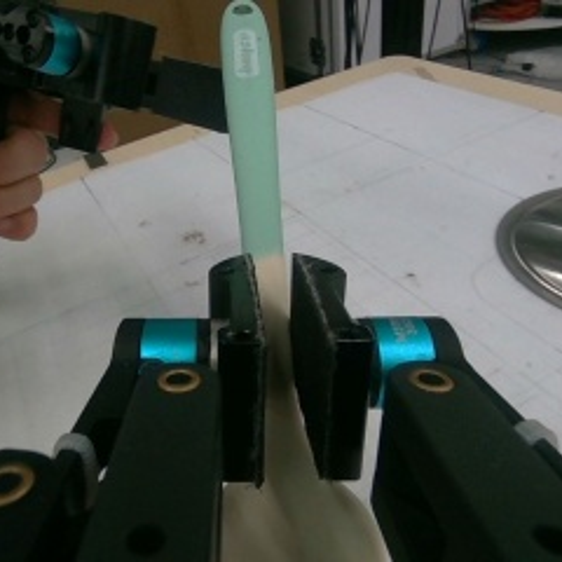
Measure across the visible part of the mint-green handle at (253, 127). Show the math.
Real size ≈ 1.3 cm
Opposite edges: (229, 130), (276, 126)
Apparent size = sqrt((276 - 229)^2 + (130 - 126)^2) = 47 px
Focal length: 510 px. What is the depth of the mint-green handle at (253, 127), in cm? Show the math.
Depth = focal length * real size / apparent size = 510 * 1.3 / 47 = 14.1 cm
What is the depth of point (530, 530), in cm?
4.5
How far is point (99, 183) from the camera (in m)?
0.489
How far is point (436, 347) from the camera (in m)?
0.079
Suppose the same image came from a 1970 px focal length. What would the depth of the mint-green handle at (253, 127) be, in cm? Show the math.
Depth = focal length * real size / apparent size = 1970 * 1.3 / 47 = 54.5 cm
